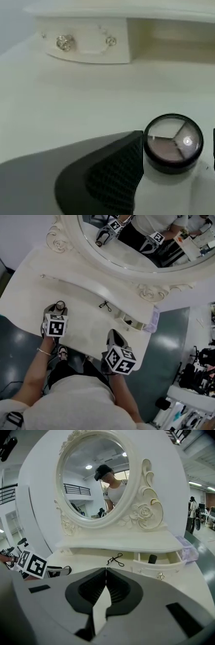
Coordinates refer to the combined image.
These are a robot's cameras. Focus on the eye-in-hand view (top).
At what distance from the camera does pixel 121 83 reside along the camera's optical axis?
7.80 inches

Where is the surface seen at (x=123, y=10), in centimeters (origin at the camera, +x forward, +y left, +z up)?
(14.9, -0.9, 10.9)

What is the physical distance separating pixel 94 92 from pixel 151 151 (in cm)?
10.8

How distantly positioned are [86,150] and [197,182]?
8.8 cm

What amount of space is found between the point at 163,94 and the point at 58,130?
12.2 cm

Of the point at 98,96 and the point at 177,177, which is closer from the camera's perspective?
the point at 177,177

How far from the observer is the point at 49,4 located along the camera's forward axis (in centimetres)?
32.1

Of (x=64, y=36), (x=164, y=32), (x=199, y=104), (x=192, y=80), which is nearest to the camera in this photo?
(x=199, y=104)

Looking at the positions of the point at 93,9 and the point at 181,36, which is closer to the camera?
the point at 93,9

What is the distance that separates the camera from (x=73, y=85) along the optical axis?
0.704 feet

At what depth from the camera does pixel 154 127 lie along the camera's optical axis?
12.6cm

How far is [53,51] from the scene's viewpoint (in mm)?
251

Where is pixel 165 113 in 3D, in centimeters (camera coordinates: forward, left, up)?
(15.3, -5.9, -0.8)

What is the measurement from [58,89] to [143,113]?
120mm

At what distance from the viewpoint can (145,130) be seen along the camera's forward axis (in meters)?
0.127

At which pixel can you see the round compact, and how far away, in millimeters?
[173, 140], 113 millimeters

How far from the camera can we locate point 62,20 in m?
0.194

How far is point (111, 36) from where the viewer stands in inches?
7.49
